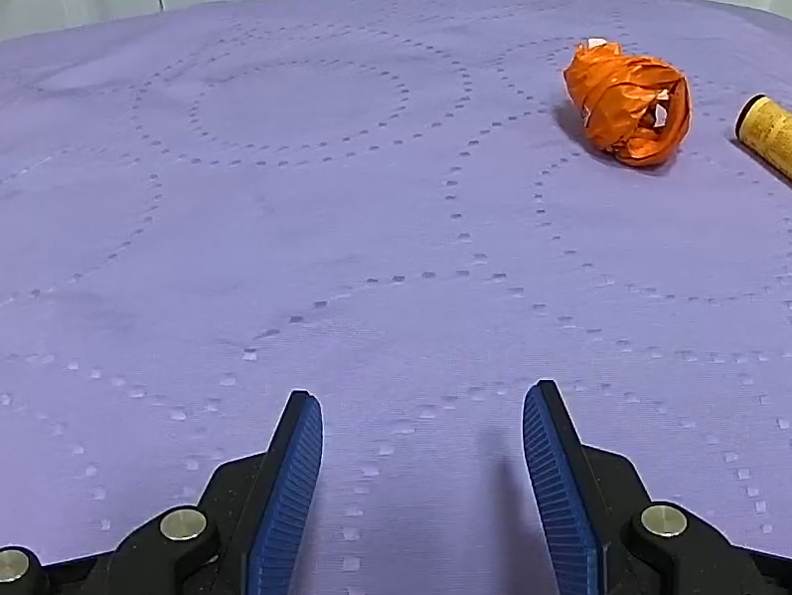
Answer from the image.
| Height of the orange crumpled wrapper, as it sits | 3.6 cm. |
